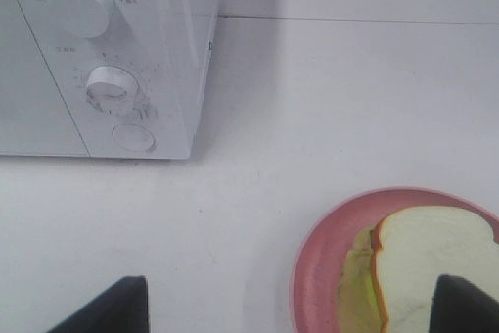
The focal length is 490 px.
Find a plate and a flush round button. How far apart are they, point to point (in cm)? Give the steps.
Plate: at (327, 244), depth ≈ 41.2 cm
Flush round button: at (131, 136), depth ≈ 43.4 cm
Offset across the image ≈ 19.5 cm
Depth offset = 43.4 − 41.2 = 2.2 cm
Total distance = √(offset across the image² + depth offset²) = √(19.5² + 2.2²) = 19.6 cm
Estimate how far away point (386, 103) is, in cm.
53.6
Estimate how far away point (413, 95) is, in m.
0.55
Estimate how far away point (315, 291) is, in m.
0.39
